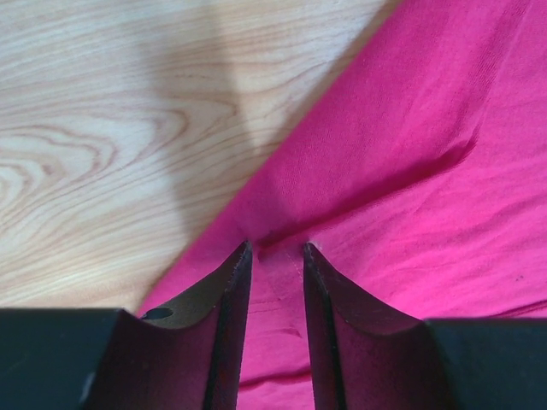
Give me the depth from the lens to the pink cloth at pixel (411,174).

5.6 inches

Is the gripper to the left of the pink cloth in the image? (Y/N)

Y

